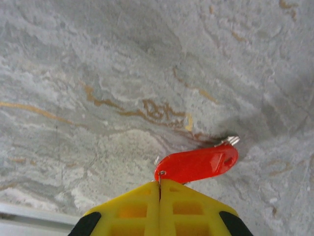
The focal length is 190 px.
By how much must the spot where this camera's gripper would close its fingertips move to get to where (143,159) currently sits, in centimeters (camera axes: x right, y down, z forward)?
(-0.9, -1.3, 1.1)

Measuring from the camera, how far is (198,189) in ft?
0.393

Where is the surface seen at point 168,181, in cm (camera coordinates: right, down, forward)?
(0.5, 2.9, 9.0)

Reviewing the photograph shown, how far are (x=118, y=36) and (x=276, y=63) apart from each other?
7.1 cm

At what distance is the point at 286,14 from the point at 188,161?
7.9 centimetres

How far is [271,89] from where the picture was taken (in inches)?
3.64

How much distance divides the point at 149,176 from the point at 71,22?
0.277 ft

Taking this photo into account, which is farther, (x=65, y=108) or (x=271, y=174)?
(x=271, y=174)

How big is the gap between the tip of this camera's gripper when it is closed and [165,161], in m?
0.016

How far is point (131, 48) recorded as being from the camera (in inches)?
3.07

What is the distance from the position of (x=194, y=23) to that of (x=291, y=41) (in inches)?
1.76

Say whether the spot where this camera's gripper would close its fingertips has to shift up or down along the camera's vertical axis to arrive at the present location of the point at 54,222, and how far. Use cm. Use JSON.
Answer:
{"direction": "down", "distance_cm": 3.2}

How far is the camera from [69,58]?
3.05 inches

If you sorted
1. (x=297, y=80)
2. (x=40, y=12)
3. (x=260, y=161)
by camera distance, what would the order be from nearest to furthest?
(x=40, y=12), (x=297, y=80), (x=260, y=161)

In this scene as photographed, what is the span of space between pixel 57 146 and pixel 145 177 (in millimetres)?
50

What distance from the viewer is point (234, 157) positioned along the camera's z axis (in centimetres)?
10.7

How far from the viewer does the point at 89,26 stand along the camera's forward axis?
0.239 feet

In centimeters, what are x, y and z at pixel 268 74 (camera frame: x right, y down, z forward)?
(5.2, -2.0, 8.9)

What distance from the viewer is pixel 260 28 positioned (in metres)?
0.079

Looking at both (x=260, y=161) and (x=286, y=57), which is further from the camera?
(x=260, y=161)

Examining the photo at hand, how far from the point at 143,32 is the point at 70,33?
0.093 feet

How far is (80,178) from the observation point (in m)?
0.107

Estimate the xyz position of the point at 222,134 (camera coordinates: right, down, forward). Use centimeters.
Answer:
(3.5, 0.9, 10.2)

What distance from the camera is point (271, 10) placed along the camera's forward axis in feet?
0.251

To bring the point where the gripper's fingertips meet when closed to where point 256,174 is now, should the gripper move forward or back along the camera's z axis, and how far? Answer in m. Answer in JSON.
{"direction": "forward", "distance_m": 0.026}

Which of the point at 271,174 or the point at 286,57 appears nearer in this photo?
the point at 286,57

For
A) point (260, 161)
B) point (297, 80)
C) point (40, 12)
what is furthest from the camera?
point (260, 161)
